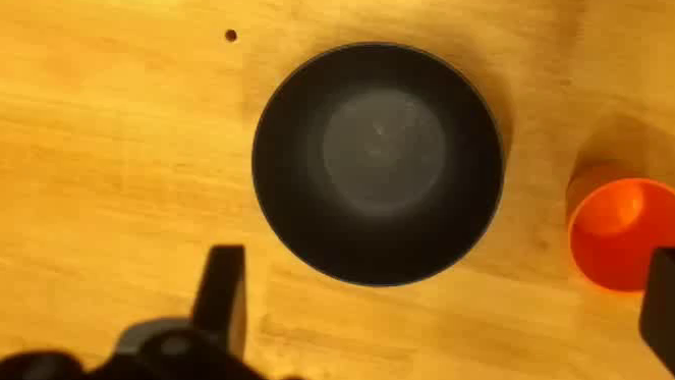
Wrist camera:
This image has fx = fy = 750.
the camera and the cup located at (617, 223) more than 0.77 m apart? No
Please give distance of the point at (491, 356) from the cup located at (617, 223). 0.146 m
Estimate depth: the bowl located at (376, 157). 0.573 m
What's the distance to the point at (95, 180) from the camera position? 0.622 m
